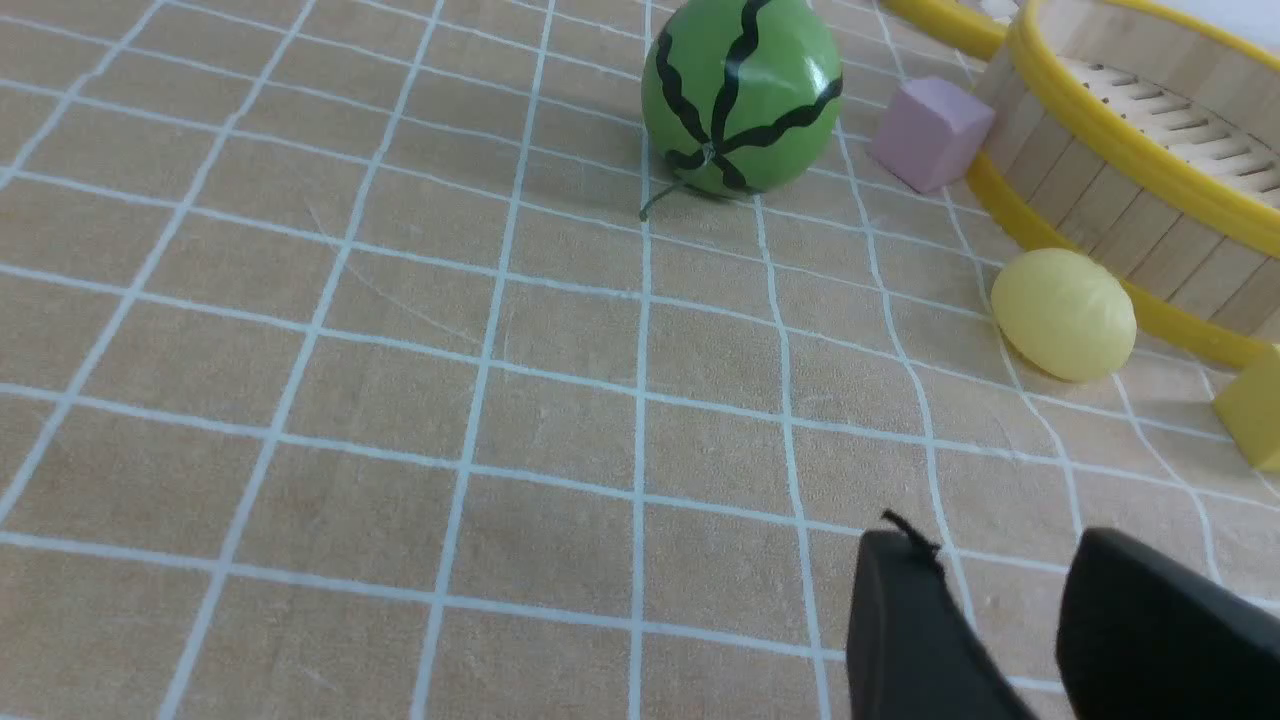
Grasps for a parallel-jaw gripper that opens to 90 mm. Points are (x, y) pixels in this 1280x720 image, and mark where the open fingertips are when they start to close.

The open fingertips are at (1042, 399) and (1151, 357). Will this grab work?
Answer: No

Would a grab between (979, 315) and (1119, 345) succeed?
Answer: Yes

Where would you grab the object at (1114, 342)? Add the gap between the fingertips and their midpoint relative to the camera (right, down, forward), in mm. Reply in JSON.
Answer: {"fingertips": [[965, 271], [1139, 388]], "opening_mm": 75, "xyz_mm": [154, -16, 345]}

